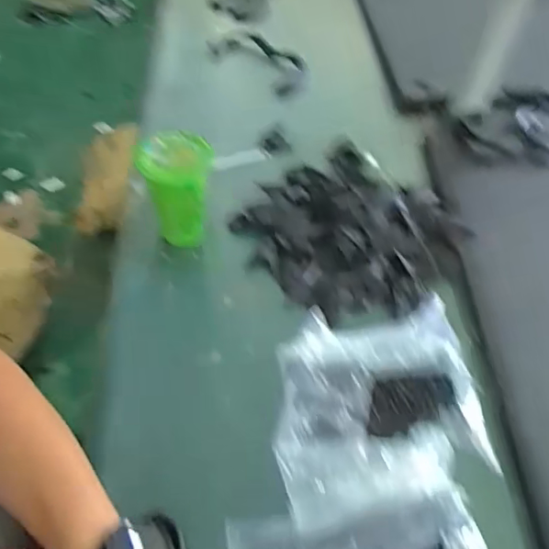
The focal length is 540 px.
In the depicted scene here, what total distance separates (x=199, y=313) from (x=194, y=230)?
9.9 cm

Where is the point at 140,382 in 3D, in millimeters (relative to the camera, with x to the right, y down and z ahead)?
(-153, 124, 617)

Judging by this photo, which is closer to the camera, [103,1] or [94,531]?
[94,531]

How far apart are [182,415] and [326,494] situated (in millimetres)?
190

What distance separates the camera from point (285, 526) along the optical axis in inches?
19.02

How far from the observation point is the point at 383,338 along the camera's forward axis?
592 mm

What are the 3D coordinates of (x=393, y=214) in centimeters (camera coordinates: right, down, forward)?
(16.0, -8.1, 72.7)

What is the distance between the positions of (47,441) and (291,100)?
27.32 inches

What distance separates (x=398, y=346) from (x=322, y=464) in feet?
0.51

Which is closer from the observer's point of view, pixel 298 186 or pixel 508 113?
pixel 298 186

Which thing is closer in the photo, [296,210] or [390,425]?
[390,425]

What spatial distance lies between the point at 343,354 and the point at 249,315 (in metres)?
0.12

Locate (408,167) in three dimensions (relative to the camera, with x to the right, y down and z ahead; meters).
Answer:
(0.220, -0.175, 0.880)

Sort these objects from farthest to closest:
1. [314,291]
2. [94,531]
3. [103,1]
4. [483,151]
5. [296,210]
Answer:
[103,1] > [483,151] > [296,210] > [314,291] > [94,531]

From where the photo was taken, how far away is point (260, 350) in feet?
1.97

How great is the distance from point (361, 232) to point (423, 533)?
1.185 ft

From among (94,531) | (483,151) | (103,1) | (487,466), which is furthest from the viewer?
(103,1)

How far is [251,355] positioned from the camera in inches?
23.52

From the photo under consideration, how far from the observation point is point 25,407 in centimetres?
41.4

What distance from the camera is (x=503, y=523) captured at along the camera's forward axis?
51.4 centimetres

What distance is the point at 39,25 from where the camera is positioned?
2156mm

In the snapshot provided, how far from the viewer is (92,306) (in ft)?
4.26

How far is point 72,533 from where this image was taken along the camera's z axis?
37.6 cm
